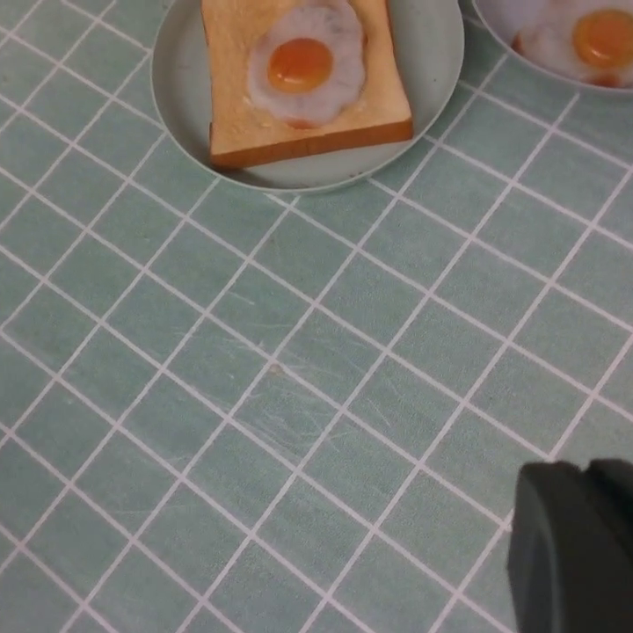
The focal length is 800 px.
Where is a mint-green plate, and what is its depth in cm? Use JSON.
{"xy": [423, 62], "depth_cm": 47.6}
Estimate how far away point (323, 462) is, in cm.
41.4
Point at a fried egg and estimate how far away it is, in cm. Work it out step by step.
Location: (306, 77)
Opposite edges: (249, 64), (363, 64)
Apparent size = 363 − 249 = 114 px
Actual size ≈ 6.8 cm
Distance from the camera = focal length × actual size / apparent size = 800 × 6.8 / 114 = 47.7 cm
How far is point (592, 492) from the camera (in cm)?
9.9
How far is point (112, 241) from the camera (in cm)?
48.3
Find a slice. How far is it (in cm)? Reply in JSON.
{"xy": [255, 139], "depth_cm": 46.4}
